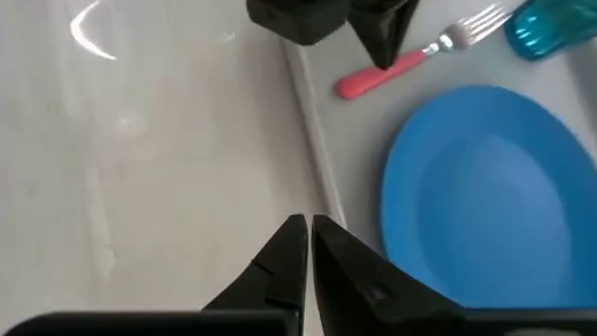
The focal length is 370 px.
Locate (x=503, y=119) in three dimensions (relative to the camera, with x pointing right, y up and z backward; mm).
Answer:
(187, 45, -350)

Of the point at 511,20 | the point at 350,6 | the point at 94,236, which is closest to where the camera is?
the point at 350,6

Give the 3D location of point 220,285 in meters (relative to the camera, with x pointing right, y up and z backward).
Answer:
(-0.054, -0.081, -0.254)

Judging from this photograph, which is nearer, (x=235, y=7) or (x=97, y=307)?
(x=97, y=307)

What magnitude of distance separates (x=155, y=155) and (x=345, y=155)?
0.146 meters

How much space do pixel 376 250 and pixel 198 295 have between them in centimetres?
13.8

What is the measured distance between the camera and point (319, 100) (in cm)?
31.2

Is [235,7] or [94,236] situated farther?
[235,7]

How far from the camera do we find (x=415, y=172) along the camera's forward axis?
316 millimetres

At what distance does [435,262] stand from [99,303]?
24.7 centimetres

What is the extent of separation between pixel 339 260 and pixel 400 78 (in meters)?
0.296

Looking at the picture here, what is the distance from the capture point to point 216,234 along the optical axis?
0.859 ft

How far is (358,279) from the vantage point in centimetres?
6.8

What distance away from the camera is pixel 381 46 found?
0.785 feet

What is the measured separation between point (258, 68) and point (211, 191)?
10.7 centimetres

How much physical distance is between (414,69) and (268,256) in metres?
0.312

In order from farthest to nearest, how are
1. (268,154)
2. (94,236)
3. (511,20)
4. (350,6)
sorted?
(511,20) → (268,154) → (94,236) → (350,6)

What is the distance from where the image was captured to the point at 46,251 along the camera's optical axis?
0.228 m

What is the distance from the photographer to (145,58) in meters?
0.278

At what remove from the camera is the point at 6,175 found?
0.232 meters

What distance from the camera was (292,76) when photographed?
30.6 centimetres

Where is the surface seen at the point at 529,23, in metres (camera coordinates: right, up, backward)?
(0.225, 0.140, -0.374)
